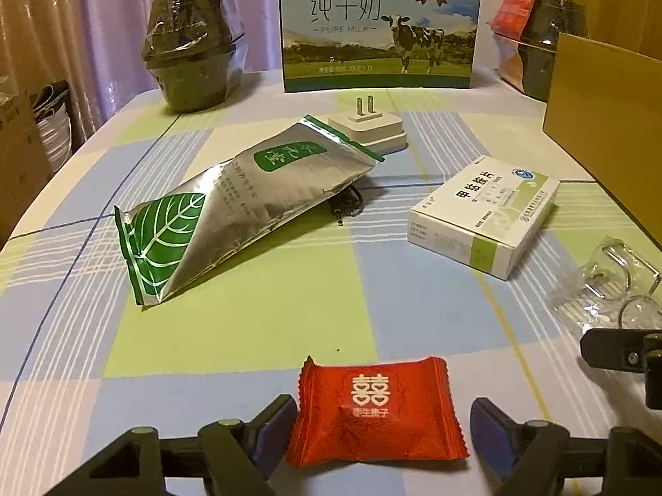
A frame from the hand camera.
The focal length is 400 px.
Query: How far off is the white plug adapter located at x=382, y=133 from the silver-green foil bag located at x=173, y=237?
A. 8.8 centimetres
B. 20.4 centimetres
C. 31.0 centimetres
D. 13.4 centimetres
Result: B
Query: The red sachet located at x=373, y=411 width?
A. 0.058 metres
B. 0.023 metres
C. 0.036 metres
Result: C
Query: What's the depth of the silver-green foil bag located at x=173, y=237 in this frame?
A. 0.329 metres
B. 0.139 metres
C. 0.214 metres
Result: C
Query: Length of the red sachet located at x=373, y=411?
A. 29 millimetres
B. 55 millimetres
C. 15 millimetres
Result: B
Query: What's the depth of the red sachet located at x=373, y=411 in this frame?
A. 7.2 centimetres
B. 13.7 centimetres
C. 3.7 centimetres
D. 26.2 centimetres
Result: B
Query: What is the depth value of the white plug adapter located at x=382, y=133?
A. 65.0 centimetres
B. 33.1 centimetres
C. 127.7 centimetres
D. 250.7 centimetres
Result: B
